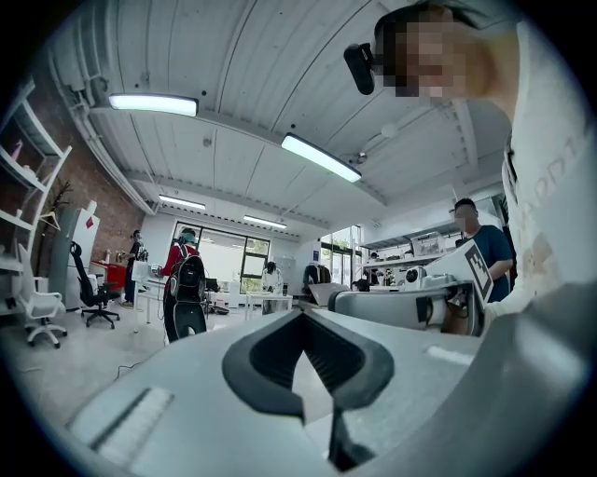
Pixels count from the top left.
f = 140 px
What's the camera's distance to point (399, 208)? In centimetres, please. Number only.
265.2
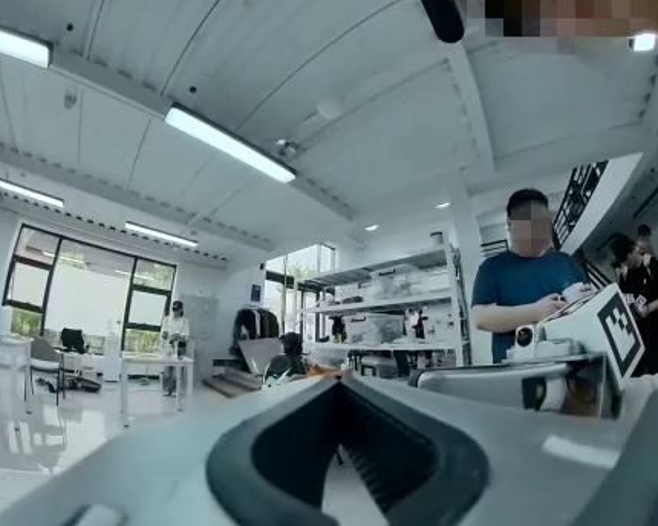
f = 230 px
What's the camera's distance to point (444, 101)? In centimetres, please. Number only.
159.2
